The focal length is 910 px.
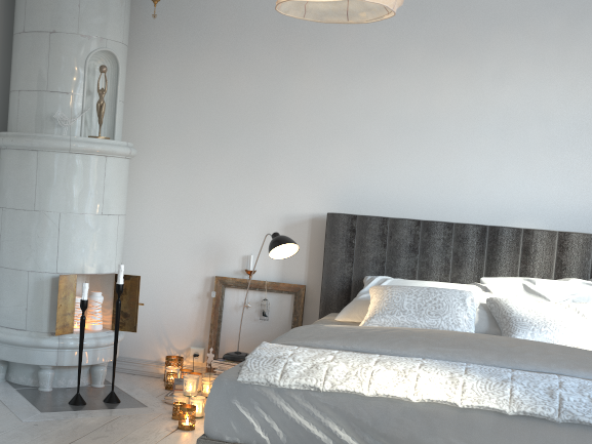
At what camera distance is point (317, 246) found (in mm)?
5091

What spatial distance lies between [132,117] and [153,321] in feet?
3.97

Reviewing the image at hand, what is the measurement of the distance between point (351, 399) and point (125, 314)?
7.63ft

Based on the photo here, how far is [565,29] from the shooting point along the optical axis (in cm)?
479

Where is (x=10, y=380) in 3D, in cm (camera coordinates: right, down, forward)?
(-154, 86, 481)

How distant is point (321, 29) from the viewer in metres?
5.07

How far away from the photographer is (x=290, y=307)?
5129 millimetres

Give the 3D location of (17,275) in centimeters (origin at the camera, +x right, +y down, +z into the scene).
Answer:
(-145, 28, 466)

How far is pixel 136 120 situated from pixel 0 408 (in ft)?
6.20

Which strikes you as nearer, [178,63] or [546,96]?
[546,96]

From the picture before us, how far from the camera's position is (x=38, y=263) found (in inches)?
183

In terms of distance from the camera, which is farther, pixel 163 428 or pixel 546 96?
pixel 546 96

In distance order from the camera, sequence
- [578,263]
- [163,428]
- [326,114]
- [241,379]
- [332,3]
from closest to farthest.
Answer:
[332,3] < [241,379] < [163,428] < [578,263] < [326,114]

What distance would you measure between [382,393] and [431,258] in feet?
6.68

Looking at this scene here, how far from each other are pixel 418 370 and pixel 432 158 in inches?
86.8

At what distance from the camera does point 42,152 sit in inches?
182

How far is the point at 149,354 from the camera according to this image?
5326mm

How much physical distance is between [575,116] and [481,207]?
655 millimetres

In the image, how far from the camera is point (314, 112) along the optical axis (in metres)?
5.08

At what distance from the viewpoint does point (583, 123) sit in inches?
188

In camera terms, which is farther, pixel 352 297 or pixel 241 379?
pixel 352 297

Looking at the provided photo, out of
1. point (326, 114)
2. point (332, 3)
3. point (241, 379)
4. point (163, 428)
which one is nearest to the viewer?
point (332, 3)

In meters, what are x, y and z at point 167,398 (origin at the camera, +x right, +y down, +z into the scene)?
(-0.67, 0.92, 4.67)
